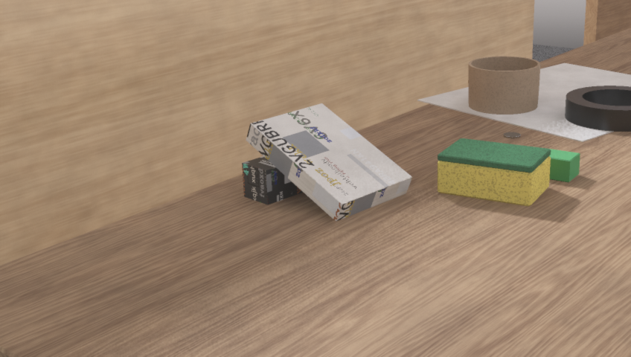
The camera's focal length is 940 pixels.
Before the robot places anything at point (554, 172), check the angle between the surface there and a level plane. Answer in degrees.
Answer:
about 90°
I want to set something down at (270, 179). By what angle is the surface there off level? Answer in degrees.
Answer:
about 90°
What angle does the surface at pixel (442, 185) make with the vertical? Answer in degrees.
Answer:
about 0°
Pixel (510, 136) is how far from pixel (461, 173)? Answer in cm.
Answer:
about 19.4 cm
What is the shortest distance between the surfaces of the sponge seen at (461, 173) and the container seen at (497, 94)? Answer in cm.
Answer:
about 21.8 cm
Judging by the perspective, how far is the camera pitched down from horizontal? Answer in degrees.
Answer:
about 19°
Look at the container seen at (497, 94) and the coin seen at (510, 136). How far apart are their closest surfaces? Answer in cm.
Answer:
about 7.4 cm
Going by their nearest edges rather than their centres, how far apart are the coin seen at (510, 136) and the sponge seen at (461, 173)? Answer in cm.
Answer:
about 13.3 cm
